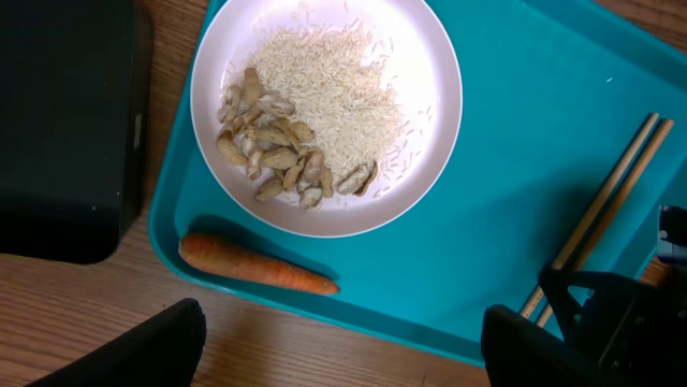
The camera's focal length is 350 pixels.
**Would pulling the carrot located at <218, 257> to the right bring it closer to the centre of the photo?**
yes

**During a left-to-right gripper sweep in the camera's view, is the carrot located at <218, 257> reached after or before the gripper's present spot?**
before

